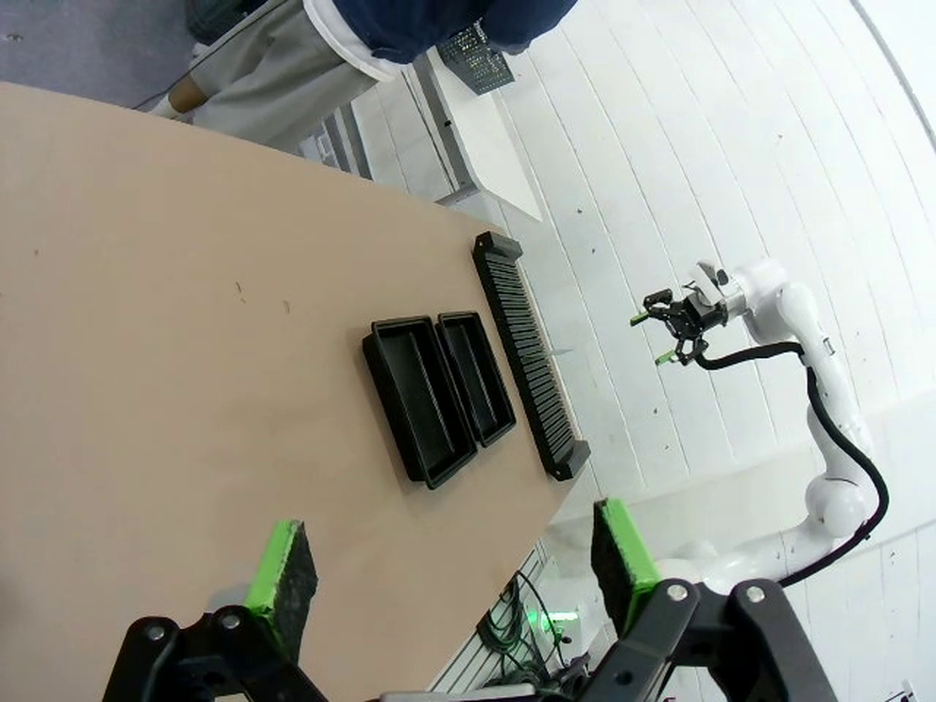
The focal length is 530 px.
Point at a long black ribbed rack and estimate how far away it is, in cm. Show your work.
Position in the image: (563, 452)
Opposite edges: (490, 233), (572, 475)
Apparent size = sqrt((572 - 490)^2 + (475 - 233)^2) = 256 px
Actual size ≈ 47.9 cm
Distance from the camera = focal length * actual size / apparent size = 530 * 47.9 / 256 = 99.2 cm
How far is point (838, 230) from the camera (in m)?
1.62
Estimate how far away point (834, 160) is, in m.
1.59
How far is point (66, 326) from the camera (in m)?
0.27
